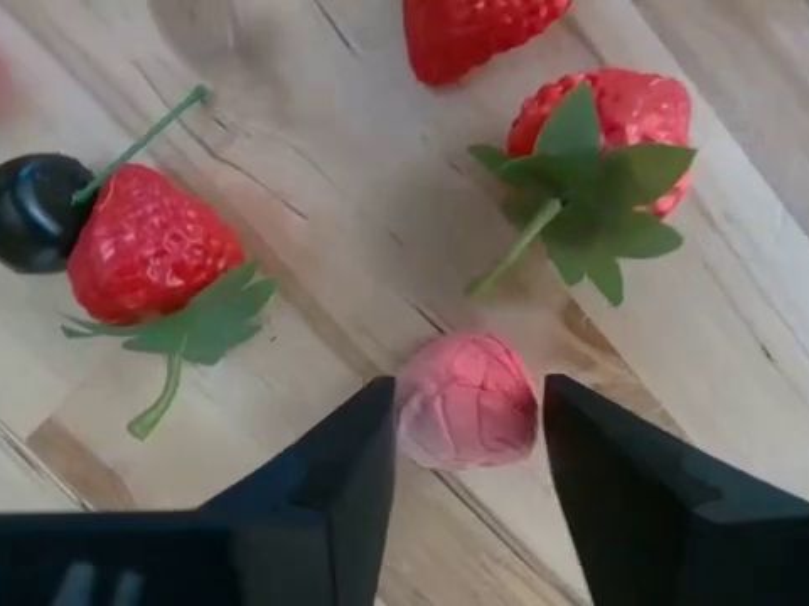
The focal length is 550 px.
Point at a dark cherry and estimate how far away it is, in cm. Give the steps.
Location: (29, 221)
Opposite edges: (3, 263), (56, 154)
Span in the image = sqrt((56 - 3)**2 + (263 - 154)**2) = 121 px
Real span ~ 2.5 cm
Distance from the camera = focal length * real span / span in the image = 550 * 2.5 / 121 = 11.4 cm
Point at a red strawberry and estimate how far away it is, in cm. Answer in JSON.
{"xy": [459, 31], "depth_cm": 9.5}
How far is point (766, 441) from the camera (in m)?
0.12
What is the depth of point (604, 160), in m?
0.08
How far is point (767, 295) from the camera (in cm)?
11.5
